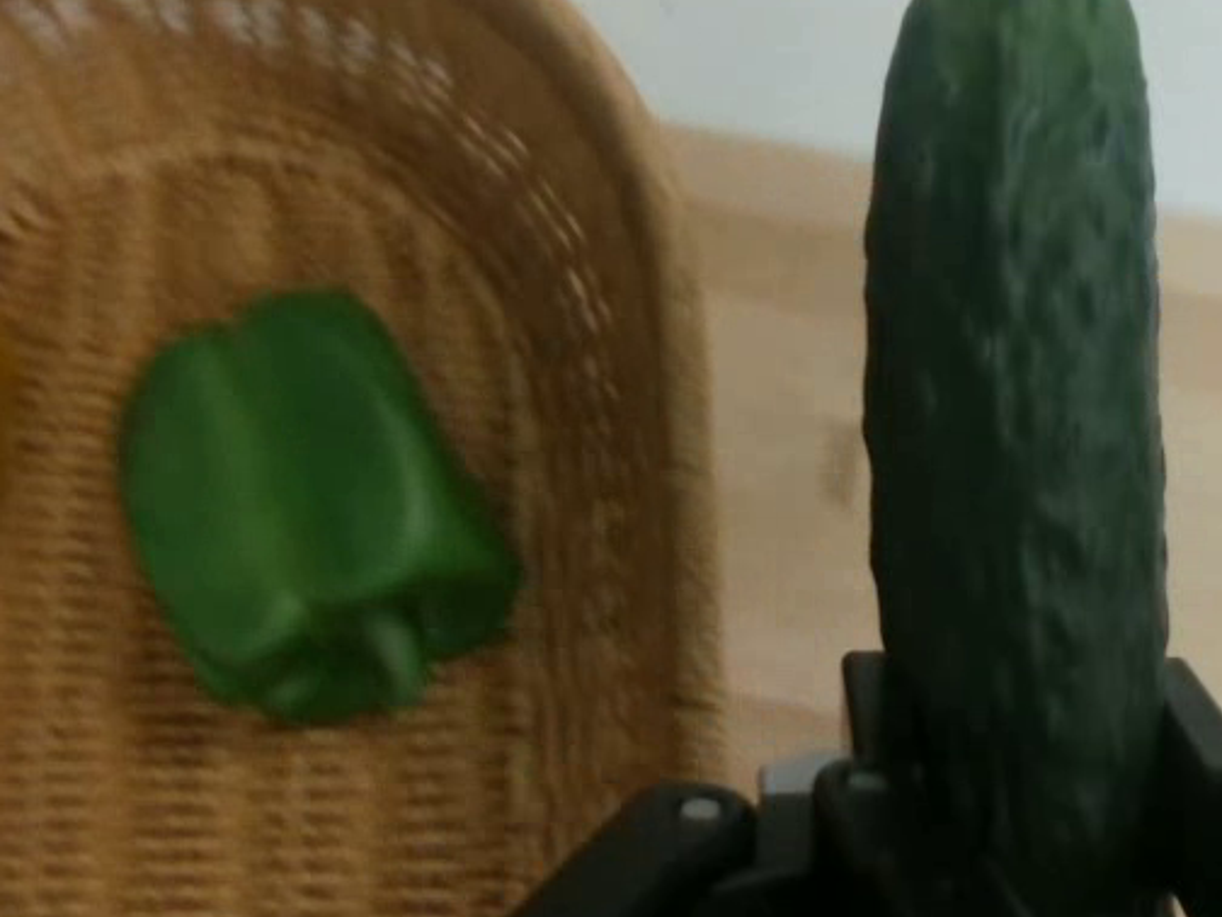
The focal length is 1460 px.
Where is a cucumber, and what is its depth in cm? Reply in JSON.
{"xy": [1019, 423], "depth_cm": 14.4}
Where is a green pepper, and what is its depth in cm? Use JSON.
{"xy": [304, 498], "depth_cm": 29.0}
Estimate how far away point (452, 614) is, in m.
0.311
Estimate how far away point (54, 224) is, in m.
0.360
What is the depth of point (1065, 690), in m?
0.145
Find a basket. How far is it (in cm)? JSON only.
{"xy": [313, 864], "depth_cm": 32.2}
